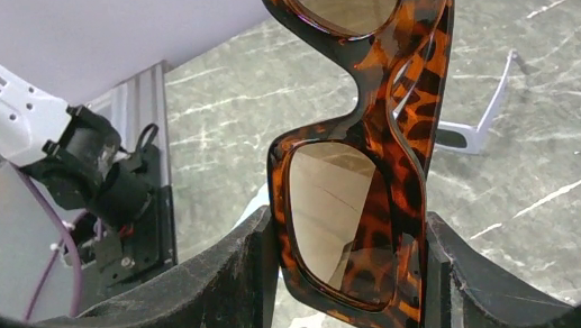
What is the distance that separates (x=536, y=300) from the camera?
7.2 centimetres

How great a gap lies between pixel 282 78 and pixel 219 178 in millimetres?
168

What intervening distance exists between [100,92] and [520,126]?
671 mm

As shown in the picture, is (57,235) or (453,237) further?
(57,235)

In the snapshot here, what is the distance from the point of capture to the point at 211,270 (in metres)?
0.097

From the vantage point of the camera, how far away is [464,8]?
598 millimetres

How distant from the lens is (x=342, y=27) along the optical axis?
0.112m

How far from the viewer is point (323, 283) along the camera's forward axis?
13.5 cm

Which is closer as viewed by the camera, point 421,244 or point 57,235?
point 421,244

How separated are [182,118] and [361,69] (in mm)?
632

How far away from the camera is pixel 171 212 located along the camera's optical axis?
0.611 meters

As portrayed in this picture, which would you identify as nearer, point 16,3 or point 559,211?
point 559,211

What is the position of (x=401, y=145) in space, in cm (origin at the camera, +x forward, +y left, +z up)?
(11.9, -2.8, 0.5)

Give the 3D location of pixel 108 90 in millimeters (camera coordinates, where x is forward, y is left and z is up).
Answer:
(854, 292, 121)

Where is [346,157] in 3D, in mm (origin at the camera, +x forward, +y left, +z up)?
(125, -15, 2)

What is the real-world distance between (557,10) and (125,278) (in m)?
0.575

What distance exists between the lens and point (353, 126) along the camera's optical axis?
122 mm

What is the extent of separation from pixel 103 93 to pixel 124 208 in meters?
0.331

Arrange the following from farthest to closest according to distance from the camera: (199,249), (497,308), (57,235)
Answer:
(57,235) → (199,249) → (497,308)

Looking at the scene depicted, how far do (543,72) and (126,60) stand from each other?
629 mm

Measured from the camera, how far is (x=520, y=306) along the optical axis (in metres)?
0.069

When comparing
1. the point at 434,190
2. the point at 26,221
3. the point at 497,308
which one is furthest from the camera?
the point at 26,221

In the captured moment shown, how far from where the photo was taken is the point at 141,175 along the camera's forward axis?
0.657 m
